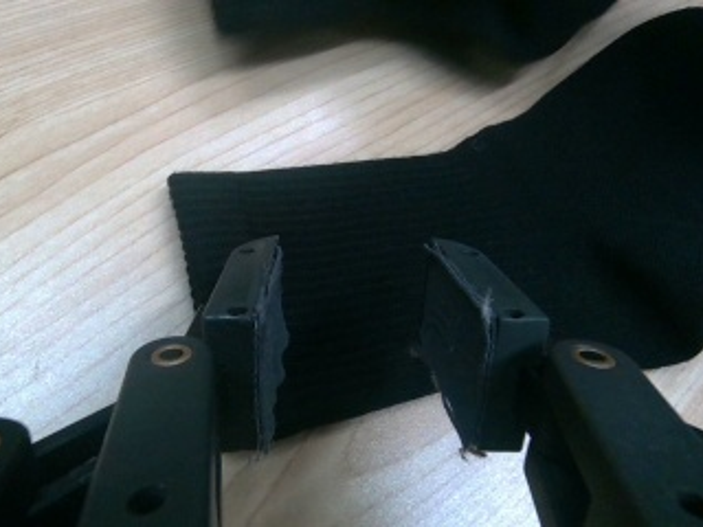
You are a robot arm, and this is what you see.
1. Pixel column 607, row 62 vs pixel column 554, row 284: is the first one nearer the camera?
no
2. Seen from the camera, which is farther off, pixel column 253, row 121 or pixel column 341, row 380? Tell me briefly.
Pixel column 253, row 121 is deeper.
3. the camera and pixel column 308, row 62 more than 16 in apart?
no
4. Depth estimate for pixel column 299, row 203, please. Tell me briefly.
5.0 in, roughly.
